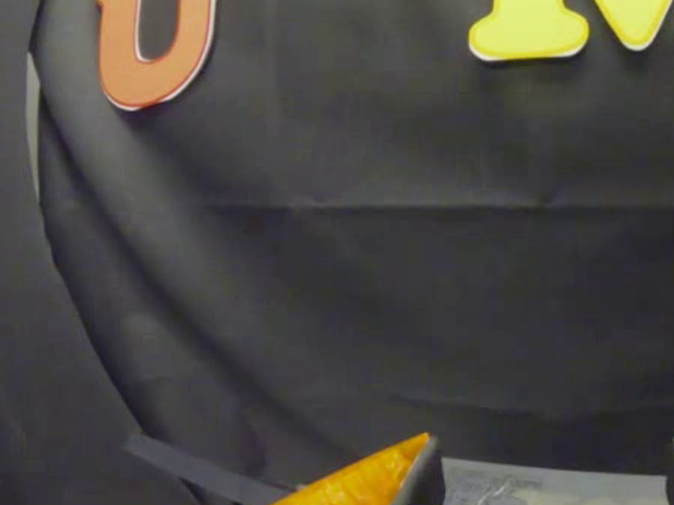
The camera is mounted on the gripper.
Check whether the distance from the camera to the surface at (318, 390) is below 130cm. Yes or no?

yes

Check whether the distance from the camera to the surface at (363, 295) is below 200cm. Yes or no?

yes

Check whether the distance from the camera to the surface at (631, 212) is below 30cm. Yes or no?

no

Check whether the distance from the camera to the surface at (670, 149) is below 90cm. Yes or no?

yes

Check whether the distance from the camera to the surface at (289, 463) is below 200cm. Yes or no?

yes

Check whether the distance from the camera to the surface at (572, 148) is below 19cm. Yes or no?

no

